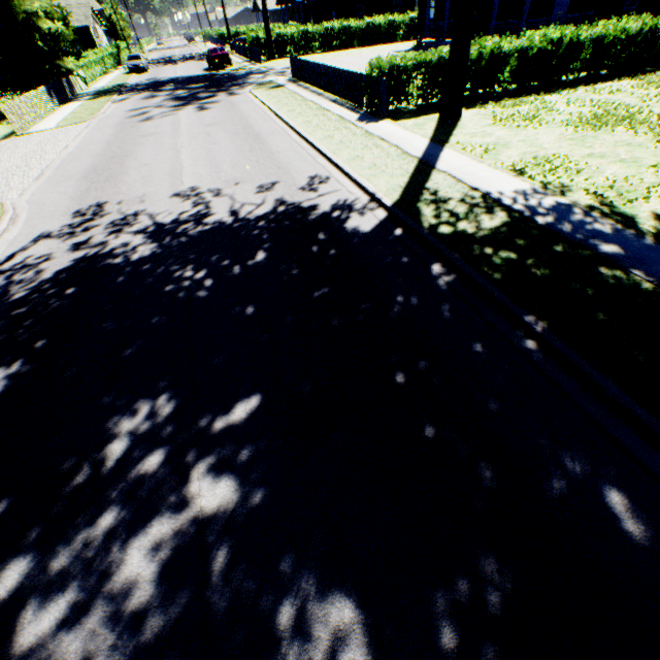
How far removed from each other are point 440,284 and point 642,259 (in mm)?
3160

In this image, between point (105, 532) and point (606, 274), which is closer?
point (105, 532)

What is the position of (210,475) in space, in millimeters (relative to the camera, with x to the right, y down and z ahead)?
(-1210, 1483, 3354)

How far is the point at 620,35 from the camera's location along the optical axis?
1481 cm

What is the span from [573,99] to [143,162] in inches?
655

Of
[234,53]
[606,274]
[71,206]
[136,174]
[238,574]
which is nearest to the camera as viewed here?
[238,574]

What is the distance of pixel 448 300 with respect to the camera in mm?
5027

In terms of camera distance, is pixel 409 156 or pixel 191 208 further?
pixel 409 156

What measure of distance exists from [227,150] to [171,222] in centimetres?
567

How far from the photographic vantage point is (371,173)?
346 inches

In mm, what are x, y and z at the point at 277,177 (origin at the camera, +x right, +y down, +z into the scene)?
(-1492, -4357, 9453)

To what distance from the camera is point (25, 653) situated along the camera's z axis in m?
2.49

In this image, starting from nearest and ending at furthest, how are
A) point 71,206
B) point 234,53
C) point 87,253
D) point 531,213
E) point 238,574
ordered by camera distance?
point 238,574
point 531,213
point 87,253
point 71,206
point 234,53

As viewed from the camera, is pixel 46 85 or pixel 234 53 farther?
pixel 234 53

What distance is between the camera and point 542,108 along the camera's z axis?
12.4 m

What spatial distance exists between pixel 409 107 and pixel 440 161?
738 centimetres

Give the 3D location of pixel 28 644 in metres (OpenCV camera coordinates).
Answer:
(-2.31, 2.40, 2.53)

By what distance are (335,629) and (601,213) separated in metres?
7.80

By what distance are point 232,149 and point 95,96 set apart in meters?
22.4

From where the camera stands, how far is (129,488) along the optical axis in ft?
10.9

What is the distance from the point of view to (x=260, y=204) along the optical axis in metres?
8.17

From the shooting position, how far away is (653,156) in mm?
8375

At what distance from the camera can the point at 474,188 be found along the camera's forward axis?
7621 mm
